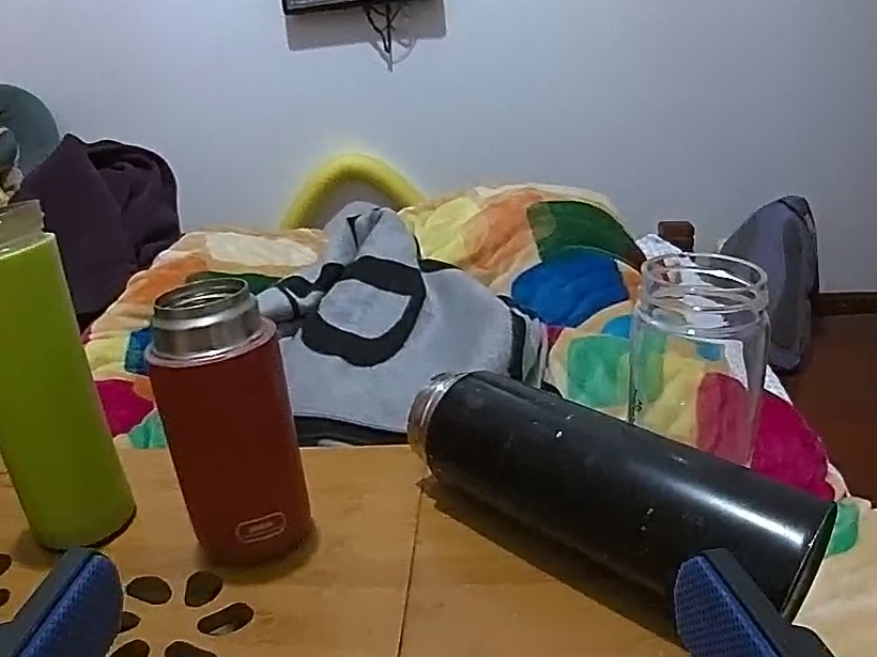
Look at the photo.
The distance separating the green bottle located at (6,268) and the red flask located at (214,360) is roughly 113 mm.
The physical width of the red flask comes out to 58 mm.
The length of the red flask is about 134 mm.
